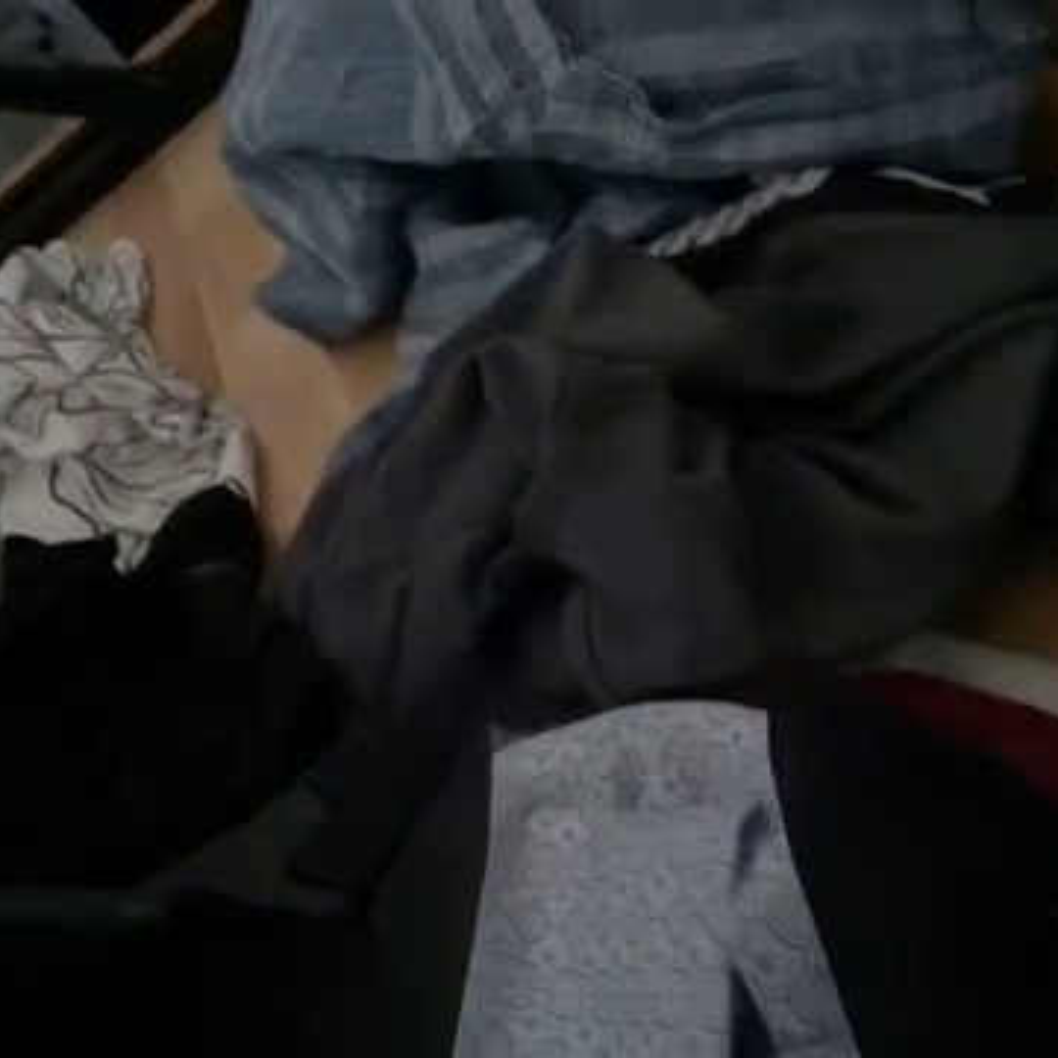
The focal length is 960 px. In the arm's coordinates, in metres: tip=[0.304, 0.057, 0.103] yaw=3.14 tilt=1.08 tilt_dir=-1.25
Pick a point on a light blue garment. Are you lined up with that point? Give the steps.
Light blue garment: at (621, 865)
Where the gripper would land if lowered straight down: (880, 917)
Offset right in the picture ~ -0.030 m
Offset up in the picture ~ 0.001 m
Picture right, in the arm's axes = (cos(yaw), sin(yaw)) = (cos(3.14), sin(3.14)) = (-1.000, 0.002)
Picture up, in the arm's axes = (-sin(yaw), cos(yaw)) = (-0.002, -1.000)
Move = offset right * picture right + offset up * picture up = -0.030 * (-1.000, 0.002) + 0.001 * (-0.002, -1.000) = (0.030, -0.001) m
New position = tip + move = (0.304, 0.057) + (0.030, -0.001) = (0.334, 0.056) m
Length of the move = sqrt(0.030**2 + (-0.001)**2) = 0.030 m
Lined up (within 0.02 m)? 0.030 >= 0.02, so no
